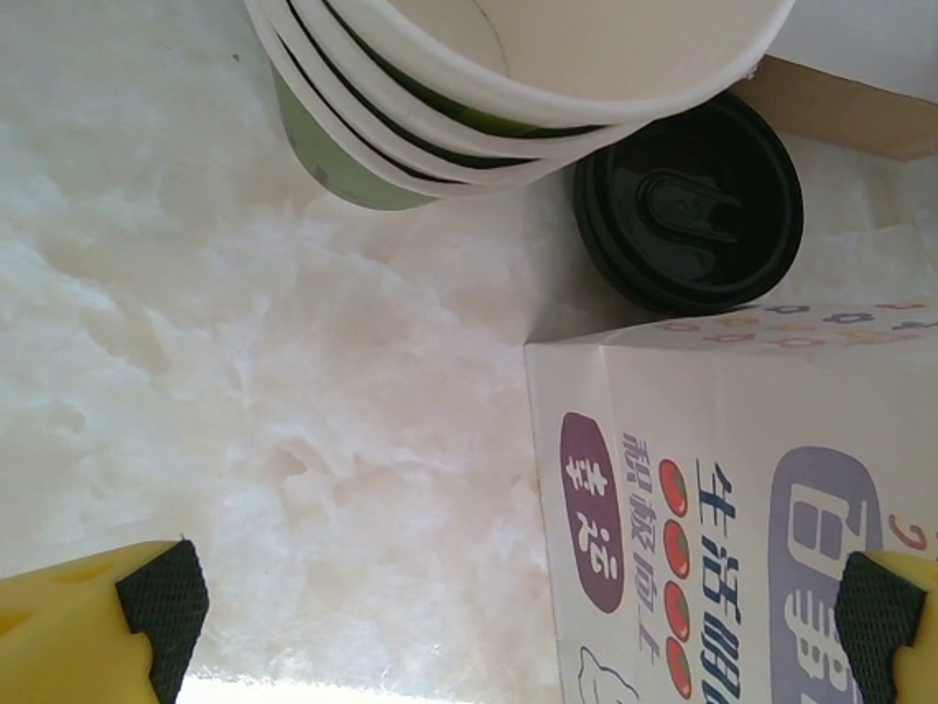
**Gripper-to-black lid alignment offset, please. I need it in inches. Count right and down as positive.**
(+2.6, -0.3)

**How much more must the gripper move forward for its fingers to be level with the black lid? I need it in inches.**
7.2

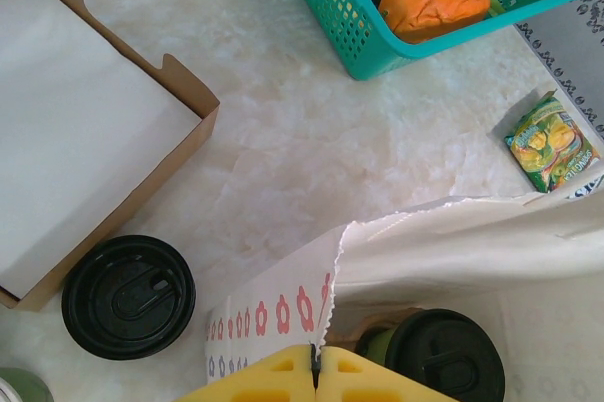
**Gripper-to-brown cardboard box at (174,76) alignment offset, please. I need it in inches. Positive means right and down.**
(-4.7, -1.5)

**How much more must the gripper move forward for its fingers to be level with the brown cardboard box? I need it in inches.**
11.1

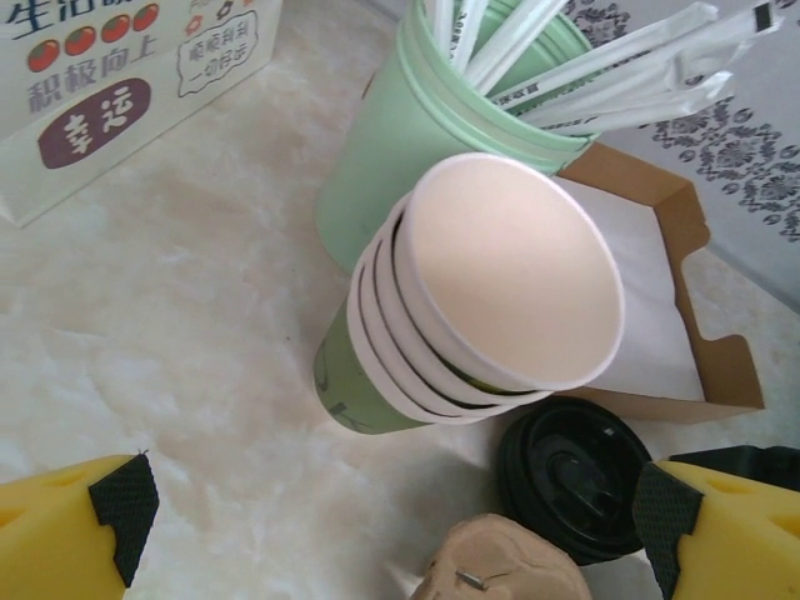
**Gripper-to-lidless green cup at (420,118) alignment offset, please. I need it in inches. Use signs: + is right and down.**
(+0.4, -2.0)

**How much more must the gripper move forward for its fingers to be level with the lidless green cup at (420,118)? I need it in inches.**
6.3

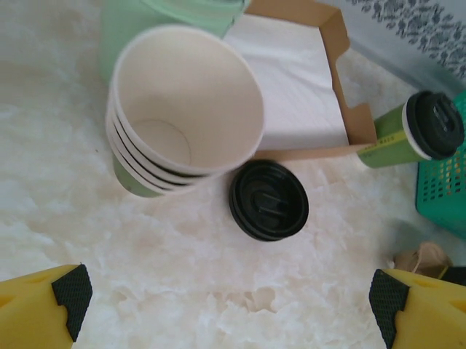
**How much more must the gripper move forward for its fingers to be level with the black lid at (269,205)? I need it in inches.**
8.1

